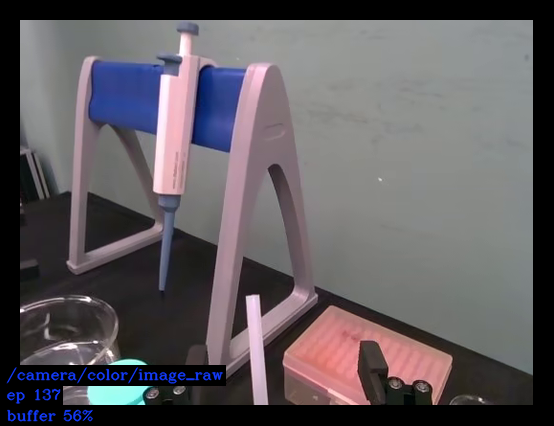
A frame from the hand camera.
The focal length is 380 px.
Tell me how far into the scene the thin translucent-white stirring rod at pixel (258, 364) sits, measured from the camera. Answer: Close to 7 inches.
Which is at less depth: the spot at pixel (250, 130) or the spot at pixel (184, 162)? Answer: I'd say the spot at pixel (250, 130).
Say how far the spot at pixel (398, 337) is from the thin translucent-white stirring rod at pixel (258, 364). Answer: Close to 8 inches.
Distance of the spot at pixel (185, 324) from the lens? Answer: Looks like 17 inches.
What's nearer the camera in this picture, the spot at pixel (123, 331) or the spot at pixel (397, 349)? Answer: Pretty sure it's the spot at pixel (397, 349).
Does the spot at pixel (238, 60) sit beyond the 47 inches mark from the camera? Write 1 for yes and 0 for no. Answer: 0
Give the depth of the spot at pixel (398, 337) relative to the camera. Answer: 13 inches.
